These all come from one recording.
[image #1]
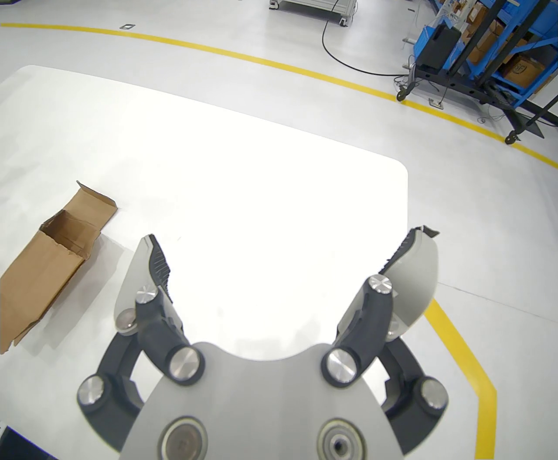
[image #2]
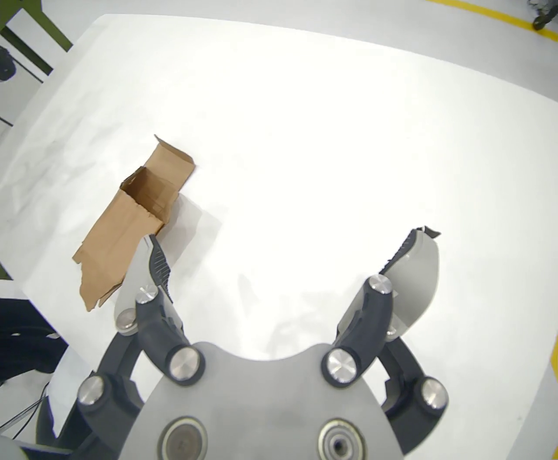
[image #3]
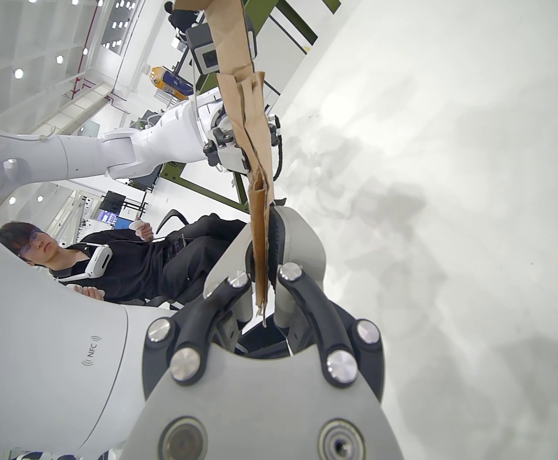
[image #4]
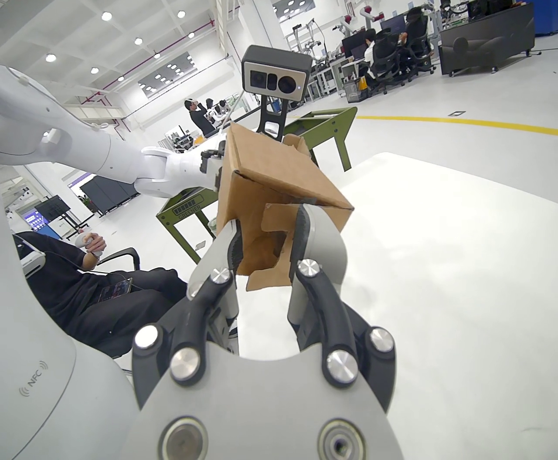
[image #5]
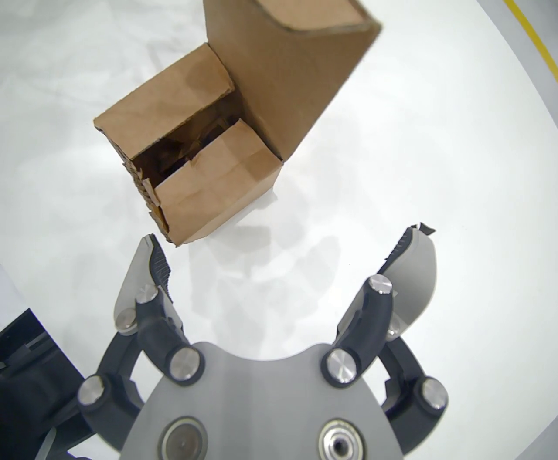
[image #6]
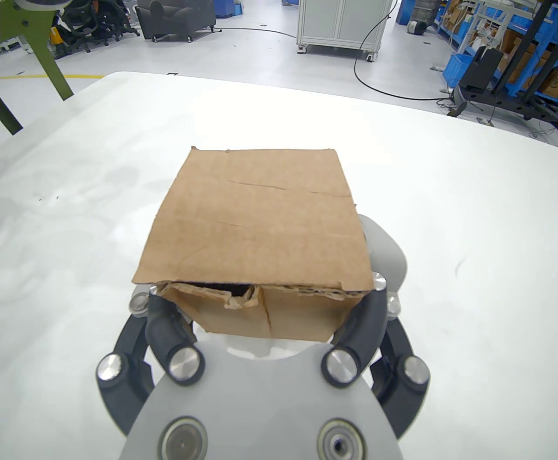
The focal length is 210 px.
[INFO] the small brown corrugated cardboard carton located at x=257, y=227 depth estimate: 81 millimetres
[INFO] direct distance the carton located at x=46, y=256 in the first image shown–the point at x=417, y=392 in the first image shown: 367 millimetres
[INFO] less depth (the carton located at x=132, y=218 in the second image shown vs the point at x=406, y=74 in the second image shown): The carton located at x=132, y=218 in the second image shown
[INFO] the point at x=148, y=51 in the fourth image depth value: 5115 millimetres
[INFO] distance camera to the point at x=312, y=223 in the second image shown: 259 millimetres
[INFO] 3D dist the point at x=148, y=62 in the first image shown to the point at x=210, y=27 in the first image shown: 856 millimetres
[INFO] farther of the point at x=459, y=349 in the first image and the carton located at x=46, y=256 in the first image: The point at x=459, y=349 in the first image
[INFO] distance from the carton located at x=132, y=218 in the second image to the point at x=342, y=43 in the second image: 404 millimetres
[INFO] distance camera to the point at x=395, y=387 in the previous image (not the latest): 72 millimetres
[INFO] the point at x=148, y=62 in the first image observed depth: 1652 millimetres
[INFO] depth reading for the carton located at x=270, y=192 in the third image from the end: 134 millimetres
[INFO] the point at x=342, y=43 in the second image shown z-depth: 320 millimetres
